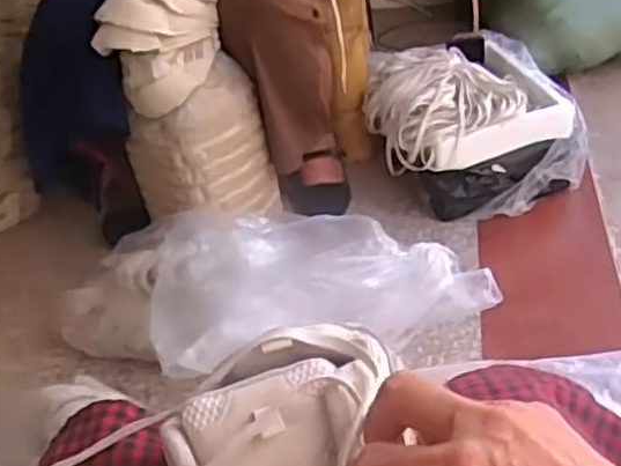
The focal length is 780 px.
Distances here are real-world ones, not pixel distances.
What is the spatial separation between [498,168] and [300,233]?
0.362m

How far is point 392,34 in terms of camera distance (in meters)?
1.969

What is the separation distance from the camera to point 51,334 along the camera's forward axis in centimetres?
128.2

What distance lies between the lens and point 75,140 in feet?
4.261

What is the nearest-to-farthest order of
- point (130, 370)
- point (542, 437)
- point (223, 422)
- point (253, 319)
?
point (542, 437) → point (223, 422) → point (253, 319) → point (130, 370)

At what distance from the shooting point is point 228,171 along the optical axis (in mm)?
1208

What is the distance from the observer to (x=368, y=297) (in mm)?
974

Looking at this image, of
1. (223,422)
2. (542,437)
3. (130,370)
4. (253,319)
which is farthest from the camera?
(130,370)

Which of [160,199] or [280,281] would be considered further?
[160,199]

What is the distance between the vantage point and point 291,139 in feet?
4.091

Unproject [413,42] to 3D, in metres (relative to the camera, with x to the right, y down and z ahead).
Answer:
(0.260, -0.473, 1.948)

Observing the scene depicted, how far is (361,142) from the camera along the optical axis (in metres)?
1.494

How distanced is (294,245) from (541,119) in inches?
18.40

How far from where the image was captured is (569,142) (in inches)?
49.19

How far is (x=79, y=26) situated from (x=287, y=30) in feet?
1.017

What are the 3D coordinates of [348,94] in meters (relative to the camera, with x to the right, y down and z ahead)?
(0.070, -0.241, 1.381)

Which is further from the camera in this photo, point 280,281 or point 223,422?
point 280,281

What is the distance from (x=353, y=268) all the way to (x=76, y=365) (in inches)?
18.35

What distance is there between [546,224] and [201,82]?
59.8 cm

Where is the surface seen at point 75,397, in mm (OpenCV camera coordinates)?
(-255, 182, 898)

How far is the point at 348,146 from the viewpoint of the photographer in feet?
4.964

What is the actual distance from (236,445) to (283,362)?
55mm
